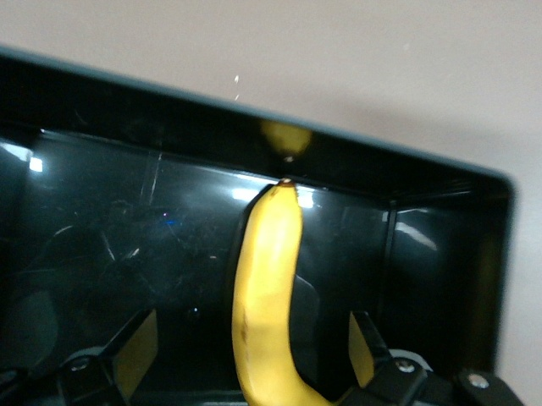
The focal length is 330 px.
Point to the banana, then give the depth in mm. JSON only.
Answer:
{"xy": [267, 296], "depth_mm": 206}

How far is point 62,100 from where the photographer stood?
0.159 meters

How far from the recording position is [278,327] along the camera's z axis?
0.208m

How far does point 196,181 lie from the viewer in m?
0.233

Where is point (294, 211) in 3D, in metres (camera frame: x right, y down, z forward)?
(0.014, 0.003, 0.217)

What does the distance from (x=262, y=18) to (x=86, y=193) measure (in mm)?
182

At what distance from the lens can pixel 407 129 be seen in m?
0.284

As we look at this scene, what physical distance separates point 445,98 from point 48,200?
32.6 centimetres

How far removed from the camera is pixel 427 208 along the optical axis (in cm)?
23.9

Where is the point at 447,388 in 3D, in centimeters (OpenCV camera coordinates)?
(5.4, 5.7, 10.1)

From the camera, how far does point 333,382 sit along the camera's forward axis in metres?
0.256

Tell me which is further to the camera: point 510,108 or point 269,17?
point 510,108

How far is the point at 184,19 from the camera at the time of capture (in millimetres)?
236

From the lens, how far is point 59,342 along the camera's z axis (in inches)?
8.16

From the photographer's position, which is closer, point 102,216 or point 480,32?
point 102,216

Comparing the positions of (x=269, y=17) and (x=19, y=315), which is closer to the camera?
(x=19, y=315)

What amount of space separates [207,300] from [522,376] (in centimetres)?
30.9
